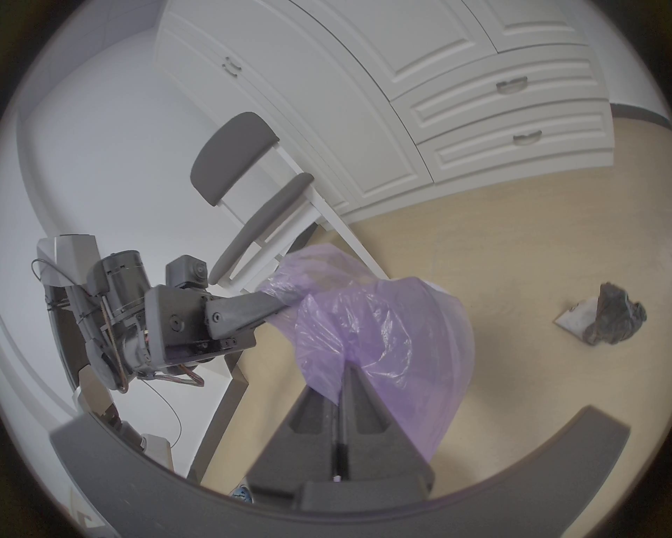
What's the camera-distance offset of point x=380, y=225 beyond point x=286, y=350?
Point x=380, y=225 is farther by 13.5 cm.

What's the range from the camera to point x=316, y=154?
It's roughly 77.4 cm from the lens.

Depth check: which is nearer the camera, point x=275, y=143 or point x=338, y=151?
Point x=275, y=143 is nearer the lens.

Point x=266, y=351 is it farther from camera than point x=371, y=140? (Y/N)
Y.

